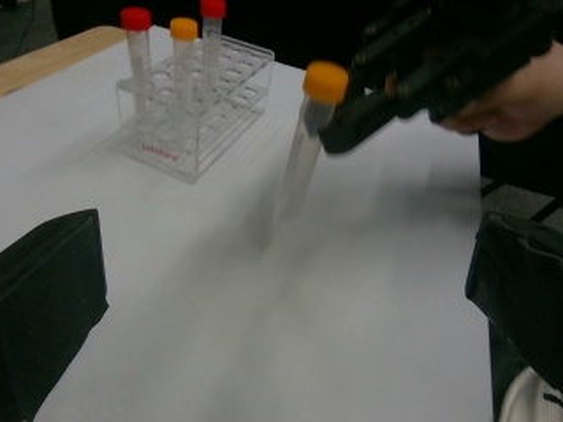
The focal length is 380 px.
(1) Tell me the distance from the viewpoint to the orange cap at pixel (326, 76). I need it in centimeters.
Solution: 18.2 centimetres from the camera.
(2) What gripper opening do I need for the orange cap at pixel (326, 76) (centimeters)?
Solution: Around 2.0 centimetres across.
